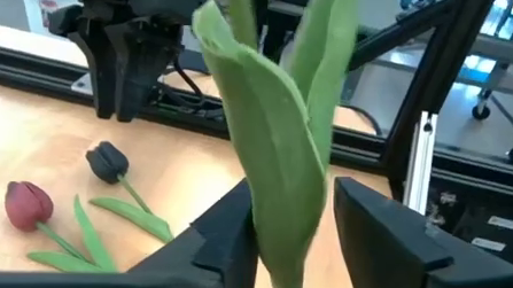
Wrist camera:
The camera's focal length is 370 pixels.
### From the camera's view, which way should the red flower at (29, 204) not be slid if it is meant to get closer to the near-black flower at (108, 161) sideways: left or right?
Left.

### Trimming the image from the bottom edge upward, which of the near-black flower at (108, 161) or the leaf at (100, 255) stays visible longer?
The near-black flower.

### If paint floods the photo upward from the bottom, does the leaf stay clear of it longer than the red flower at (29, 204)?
No.

